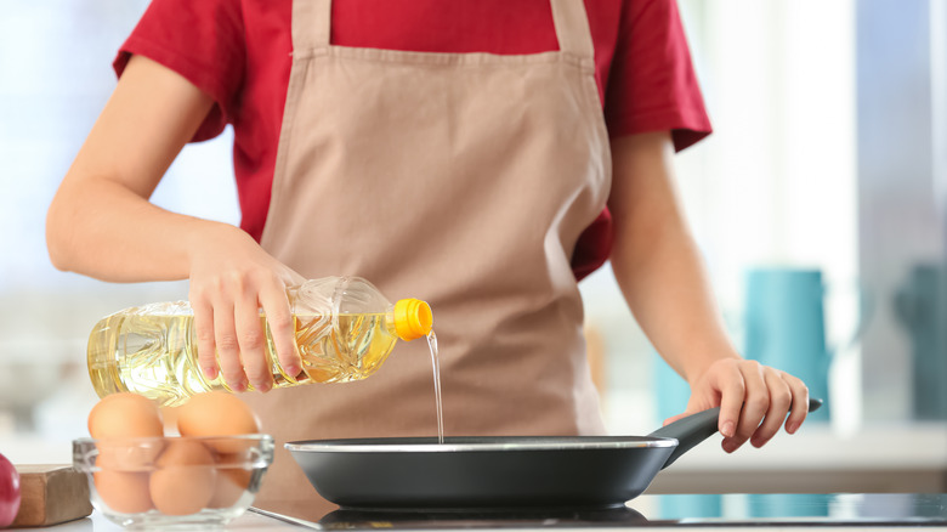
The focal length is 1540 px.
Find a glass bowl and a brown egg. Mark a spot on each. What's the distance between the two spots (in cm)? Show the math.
Glass bowl: at (173, 477), depth ≈ 93.8 cm
Brown egg: at (217, 419), depth ≈ 100.0 cm
Gap across the image ≈ 3.4 cm
Depth gap = 100.0 - 93.8 = 6.2 cm
Total distance = √(gap across the image² + depth gap²) = √(3.4² + 6.2²) = 7.1 cm
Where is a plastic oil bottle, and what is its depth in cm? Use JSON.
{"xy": [321, 340], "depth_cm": 123.3}
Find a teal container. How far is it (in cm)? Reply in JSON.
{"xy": [789, 326], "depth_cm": 236.5}
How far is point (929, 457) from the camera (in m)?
2.234
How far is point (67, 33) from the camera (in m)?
2.485
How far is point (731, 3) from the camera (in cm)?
256.5
